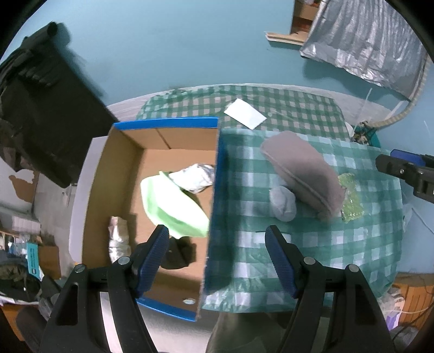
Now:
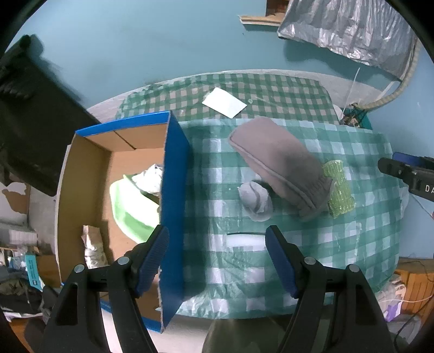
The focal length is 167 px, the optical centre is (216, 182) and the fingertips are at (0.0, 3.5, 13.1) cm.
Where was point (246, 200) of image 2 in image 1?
[276, 202]
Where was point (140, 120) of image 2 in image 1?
[187, 121]
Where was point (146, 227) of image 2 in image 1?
[179, 222]
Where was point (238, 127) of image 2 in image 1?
[268, 139]
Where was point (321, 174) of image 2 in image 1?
[337, 183]
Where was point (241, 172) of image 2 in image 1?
[270, 178]
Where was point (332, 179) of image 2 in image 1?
[346, 188]
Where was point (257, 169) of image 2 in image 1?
[285, 176]
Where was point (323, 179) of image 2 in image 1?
[338, 188]
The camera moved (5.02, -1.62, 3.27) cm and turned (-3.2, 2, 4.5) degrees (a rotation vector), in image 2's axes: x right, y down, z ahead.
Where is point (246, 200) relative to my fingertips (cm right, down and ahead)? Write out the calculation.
Match in image 1: (276, 202)
Lens distortion: too large to triangulate
Depth ≈ 24.0 cm
Right of the camera = (x - centre x) · depth / focal length = (246 - 216) · 24.0 / 167 = 4.3 cm
Down from the camera = (y - centre y) · depth / focal length = (200 - 182) · 24.0 / 167 = 2.6 cm
Offset = (right, down, depth) - fingertips = (4.3, 2.6, 24.0) - (0.0, 3.5, 13.1) = (4.3, -0.9, 10.9) cm
Is that point where the fingertips would close? no
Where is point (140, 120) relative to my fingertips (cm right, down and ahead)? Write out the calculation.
Match in image 1: (187, 121)
Lens distortion: too large to triangulate
Depth ≈ 21.9 cm
Right of the camera ≈ -11.4 cm
Down from the camera ≈ -9.3 cm
Offset = (right, down, depth) - fingertips = (-11.4, -9.3, 21.9) - (0.0, 3.5, 13.1) = (-11.4, -12.8, 8.8) cm
Is that point where the fingertips would close? no
